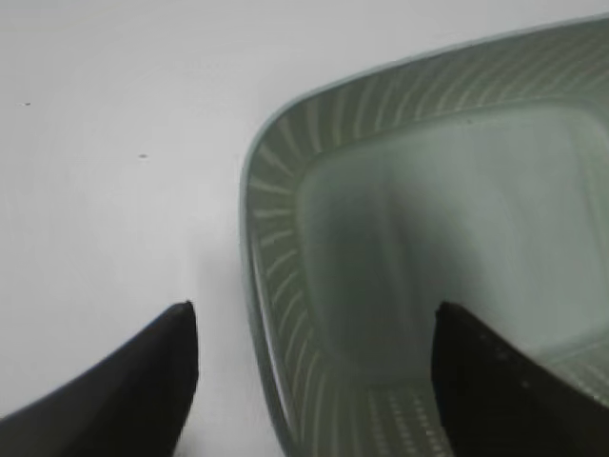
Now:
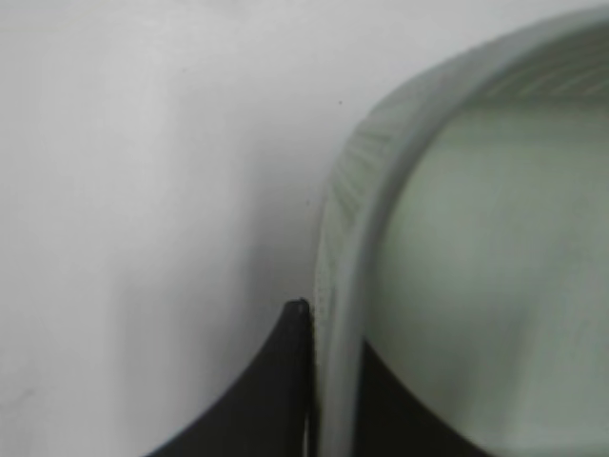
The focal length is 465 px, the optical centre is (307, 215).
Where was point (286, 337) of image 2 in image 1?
on the gripper
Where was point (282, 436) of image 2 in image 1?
on the gripper
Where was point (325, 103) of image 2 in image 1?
out of view
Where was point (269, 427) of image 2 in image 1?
on the gripper
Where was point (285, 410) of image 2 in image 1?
on the gripper
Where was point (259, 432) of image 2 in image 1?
on the gripper
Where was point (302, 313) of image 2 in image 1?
on the gripper
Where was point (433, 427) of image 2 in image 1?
on the gripper
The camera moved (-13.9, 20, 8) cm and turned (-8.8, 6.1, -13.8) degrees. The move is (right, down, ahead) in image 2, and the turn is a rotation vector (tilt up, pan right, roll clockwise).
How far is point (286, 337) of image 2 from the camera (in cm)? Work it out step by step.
In image 1: it moves with the camera, so can't triangulate
Estimated depth ≈ 9.7 cm
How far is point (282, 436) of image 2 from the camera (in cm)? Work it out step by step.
In image 1: it moves with the camera, so can't triangulate
Estimated depth ≈ 6.6 cm
